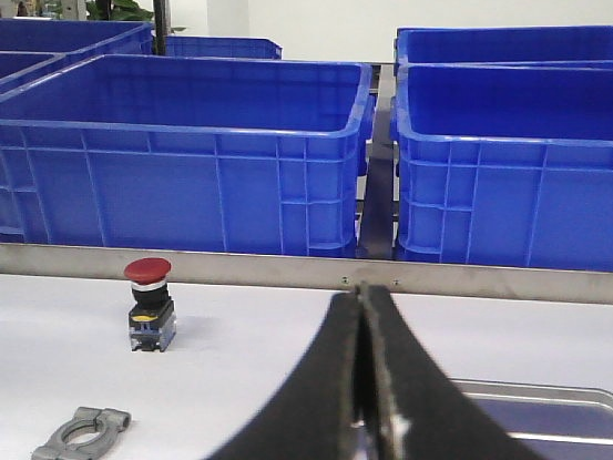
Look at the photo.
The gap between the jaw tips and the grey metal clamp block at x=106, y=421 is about 0.35 m.
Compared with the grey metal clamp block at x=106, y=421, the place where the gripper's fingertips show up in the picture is higher.
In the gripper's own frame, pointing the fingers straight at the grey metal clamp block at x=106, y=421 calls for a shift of 0.18 m to the left and 0.22 m down.
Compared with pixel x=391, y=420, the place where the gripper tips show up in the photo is higher.
